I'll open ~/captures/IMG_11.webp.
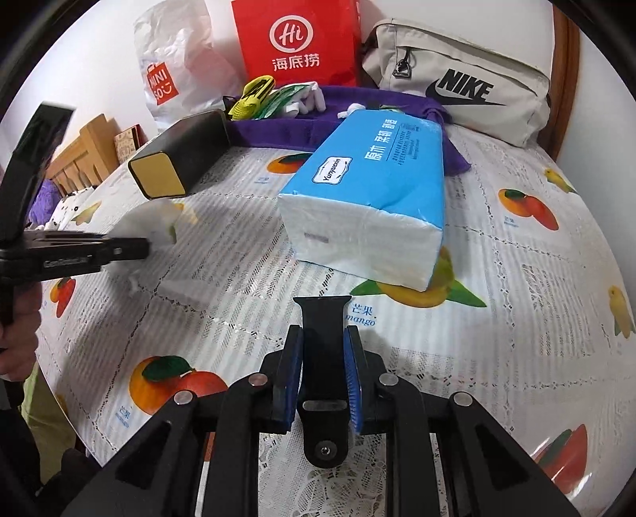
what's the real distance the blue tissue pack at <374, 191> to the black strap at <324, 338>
0.079 m
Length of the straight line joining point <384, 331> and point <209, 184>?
0.236 m
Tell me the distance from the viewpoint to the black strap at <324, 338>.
0.125 m
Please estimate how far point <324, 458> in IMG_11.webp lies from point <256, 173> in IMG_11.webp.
0.257 m
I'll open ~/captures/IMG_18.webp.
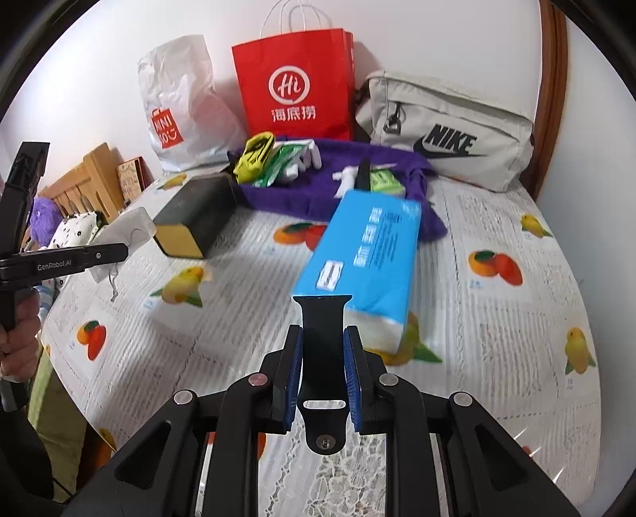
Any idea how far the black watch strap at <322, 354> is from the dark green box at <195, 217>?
0.237 m
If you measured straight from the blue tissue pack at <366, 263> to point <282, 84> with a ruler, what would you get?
0.424 m
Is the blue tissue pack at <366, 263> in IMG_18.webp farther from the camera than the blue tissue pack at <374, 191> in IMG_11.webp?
yes
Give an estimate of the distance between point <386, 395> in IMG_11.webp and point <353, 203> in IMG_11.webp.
0.084 m
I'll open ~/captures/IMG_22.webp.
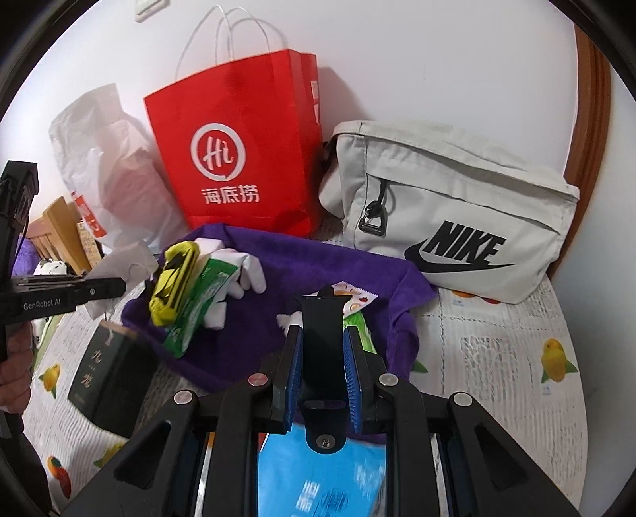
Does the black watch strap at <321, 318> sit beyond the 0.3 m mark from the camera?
no
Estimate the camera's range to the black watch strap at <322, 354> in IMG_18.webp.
0.119 m
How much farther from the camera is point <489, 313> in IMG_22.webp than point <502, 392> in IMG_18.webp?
0.104 m
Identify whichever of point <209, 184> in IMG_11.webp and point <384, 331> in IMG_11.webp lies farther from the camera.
point <209, 184> in IMG_11.webp
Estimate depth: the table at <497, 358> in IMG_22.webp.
0.215 m
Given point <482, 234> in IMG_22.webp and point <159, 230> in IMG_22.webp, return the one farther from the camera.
point <159, 230> in IMG_22.webp
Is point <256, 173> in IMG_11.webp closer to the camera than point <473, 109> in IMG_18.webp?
yes
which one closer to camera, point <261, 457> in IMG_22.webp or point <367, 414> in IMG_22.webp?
point <367, 414> in IMG_22.webp
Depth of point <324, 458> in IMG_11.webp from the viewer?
0.088 m
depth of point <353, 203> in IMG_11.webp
0.112 m
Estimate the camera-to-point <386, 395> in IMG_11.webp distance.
0.072 m
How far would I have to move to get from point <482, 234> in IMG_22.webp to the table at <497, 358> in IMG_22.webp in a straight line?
0.143 m
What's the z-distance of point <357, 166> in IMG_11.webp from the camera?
0.127 m
